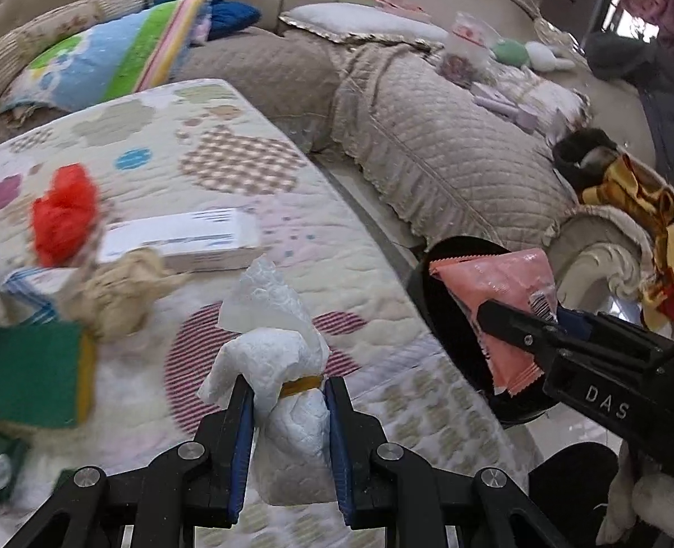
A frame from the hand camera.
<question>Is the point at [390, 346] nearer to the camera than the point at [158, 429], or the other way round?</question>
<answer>In the depth comparison of the point at [158, 429] and the point at [390, 346], the closer one is the point at [158, 429].</answer>
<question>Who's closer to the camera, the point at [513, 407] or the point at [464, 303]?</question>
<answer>Of the two, the point at [513, 407] and the point at [464, 303], the one nearest the camera is the point at [464, 303].</answer>
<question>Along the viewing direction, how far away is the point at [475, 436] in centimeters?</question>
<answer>Along the camera's viewing axis, the point at [475, 436] is 20.6 cm out.</answer>
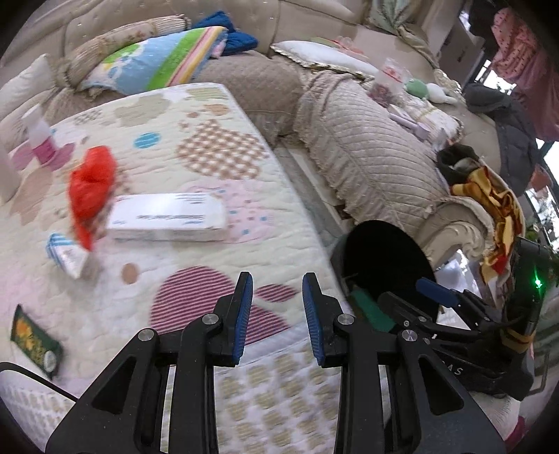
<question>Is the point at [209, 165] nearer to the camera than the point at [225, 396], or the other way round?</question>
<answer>In the depth comparison of the point at [225, 396] and the point at [209, 165], the closer one is the point at [225, 396].</answer>
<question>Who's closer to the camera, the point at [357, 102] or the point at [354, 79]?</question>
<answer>Of the two, the point at [357, 102] and the point at [354, 79], the one nearest the camera is the point at [357, 102].</answer>
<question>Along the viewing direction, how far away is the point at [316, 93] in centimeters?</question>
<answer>Along the camera's viewing axis, the point at [316, 93] is 91.2 cm out.</answer>
